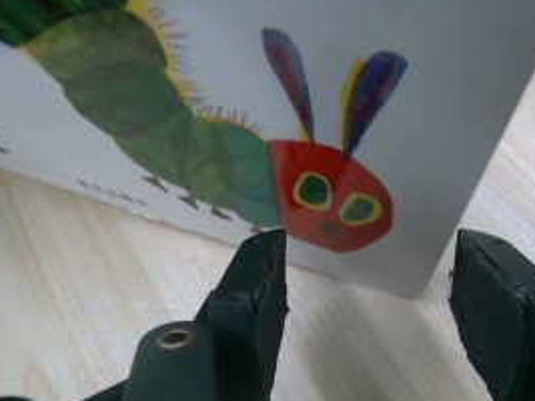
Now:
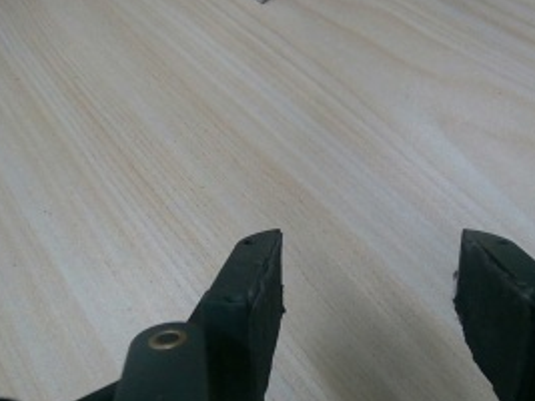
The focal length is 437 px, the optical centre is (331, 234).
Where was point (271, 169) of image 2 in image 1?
hidden
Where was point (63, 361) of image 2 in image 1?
hidden
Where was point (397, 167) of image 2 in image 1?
[511, 181]
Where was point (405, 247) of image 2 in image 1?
hidden
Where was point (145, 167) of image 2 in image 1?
hidden
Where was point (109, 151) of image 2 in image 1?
hidden
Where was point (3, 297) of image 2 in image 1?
[82, 290]
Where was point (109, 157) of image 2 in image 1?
hidden
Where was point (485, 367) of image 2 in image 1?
on the gripper
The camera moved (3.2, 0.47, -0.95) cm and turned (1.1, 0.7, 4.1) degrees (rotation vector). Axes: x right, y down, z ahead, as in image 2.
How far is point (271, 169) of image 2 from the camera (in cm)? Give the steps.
Same point in image 1: hidden, so can't triangulate
Depth by eye ≈ 15.6 cm
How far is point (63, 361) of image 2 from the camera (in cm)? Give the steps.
Same point in image 1: hidden, so can't triangulate
Depth by eye ≈ 13.5 cm
